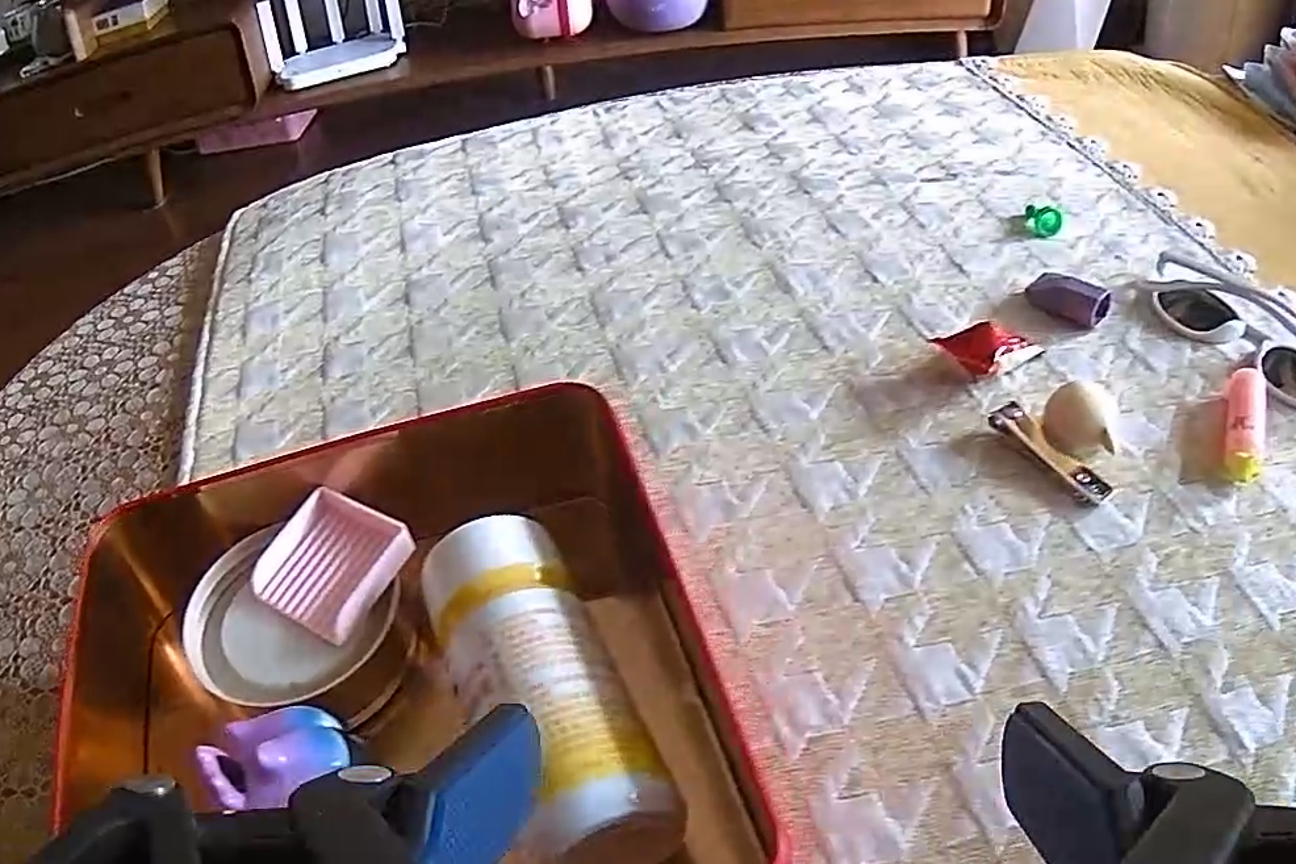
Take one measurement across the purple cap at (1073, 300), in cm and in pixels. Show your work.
Physical size ~ 3.7 cm
Endpoints: (1032, 284), (1107, 314)
Apparent size = sqrt((1107 - 1032)**2 + (314 - 284)**2) = 81 px
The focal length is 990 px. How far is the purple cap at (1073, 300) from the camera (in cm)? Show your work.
Distance = focal length * physical size / apparent size = 990 * 3.7 / 81 = 45.2 cm
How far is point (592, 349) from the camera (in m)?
0.42
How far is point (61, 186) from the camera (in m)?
1.63
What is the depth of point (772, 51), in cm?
166.9
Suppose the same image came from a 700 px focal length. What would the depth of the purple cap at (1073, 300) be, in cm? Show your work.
Distance = focal length * physical size / apparent size = 700 * 3.7 / 81 = 32.0 cm
